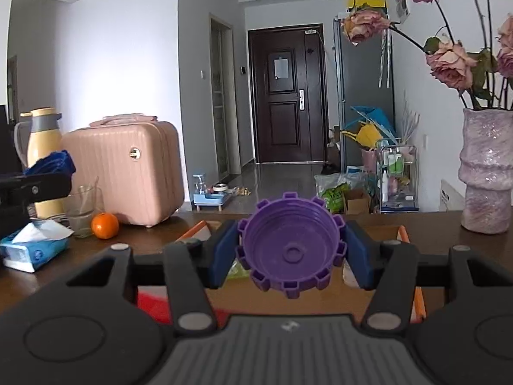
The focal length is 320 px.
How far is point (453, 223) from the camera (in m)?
0.61
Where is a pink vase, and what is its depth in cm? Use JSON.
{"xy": [490, 170], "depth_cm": 50.5}
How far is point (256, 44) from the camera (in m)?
4.86
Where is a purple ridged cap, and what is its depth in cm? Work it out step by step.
Location: (290, 250)
Edge pixels: (238, 229), (342, 259)
Size in the image = √((342 - 238)² + (259 - 229)²) = 108 px
Physical size ≈ 4.6 cm
Distance = focal length · physical size / size in the image = 320 · 4.6 / 108 = 13.6 cm
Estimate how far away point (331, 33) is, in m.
4.64
